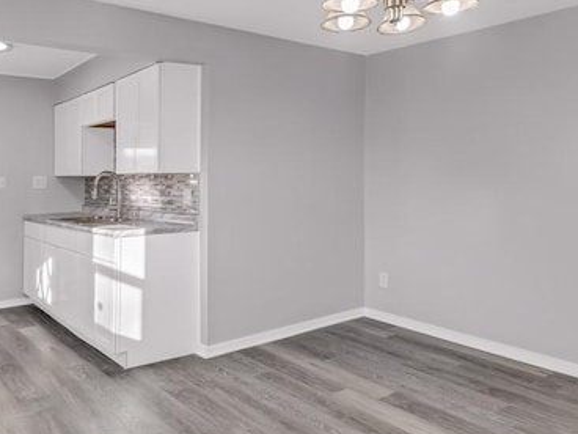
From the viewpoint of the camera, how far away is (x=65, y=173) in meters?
5.27

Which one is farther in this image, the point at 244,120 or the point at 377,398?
the point at 244,120

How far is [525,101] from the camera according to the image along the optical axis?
3.83m

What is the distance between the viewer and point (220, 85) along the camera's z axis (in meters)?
3.81

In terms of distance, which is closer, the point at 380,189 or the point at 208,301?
the point at 208,301

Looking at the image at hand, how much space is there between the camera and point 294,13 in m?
3.52

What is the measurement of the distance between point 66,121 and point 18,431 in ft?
11.2

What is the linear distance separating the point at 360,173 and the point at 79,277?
2.64 metres

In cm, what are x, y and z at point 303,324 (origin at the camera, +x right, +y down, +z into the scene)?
(11, 90, 448)

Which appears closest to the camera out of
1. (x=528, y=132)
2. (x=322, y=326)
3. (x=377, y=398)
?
(x=377, y=398)

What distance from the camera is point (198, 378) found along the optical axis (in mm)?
3436

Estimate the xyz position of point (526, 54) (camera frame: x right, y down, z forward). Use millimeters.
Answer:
(1678, -1164, 3784)

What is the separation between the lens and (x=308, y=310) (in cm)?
453

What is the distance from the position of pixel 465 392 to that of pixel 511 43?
2443 mm

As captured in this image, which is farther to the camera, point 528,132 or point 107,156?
point 107,156

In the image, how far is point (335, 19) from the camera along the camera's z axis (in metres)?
2.15

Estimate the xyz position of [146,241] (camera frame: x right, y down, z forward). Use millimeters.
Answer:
(-1004, 169, 3577)

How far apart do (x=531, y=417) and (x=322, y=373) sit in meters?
1.22

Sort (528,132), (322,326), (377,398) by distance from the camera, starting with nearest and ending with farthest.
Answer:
(377,398) < (528,132) < (322,326)

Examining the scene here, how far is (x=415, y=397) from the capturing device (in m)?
3.27

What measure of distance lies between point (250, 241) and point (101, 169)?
76.5 inches

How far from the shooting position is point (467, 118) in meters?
4.16

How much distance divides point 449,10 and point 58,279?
3.75 metres
